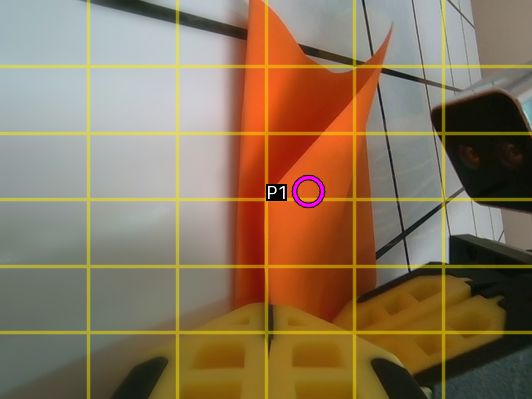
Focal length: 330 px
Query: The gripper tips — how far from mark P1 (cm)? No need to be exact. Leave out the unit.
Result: 4
